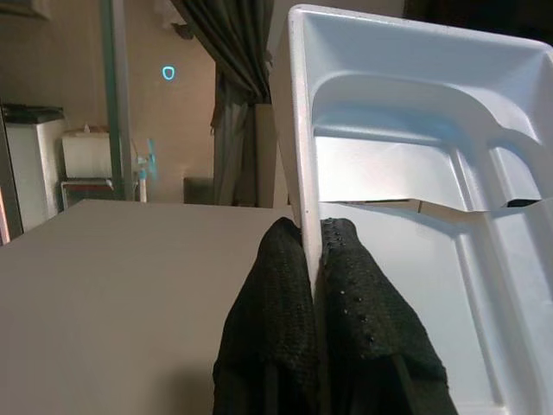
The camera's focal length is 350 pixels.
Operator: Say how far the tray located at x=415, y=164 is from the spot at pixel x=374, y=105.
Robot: 1 inch
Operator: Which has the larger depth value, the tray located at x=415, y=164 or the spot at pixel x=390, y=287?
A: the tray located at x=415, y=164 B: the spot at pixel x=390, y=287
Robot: A
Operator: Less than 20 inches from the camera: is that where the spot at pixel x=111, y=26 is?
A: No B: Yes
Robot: A
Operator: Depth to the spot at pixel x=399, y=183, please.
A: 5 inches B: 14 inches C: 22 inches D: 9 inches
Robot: A
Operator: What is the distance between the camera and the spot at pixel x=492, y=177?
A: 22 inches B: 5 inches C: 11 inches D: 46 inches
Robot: B
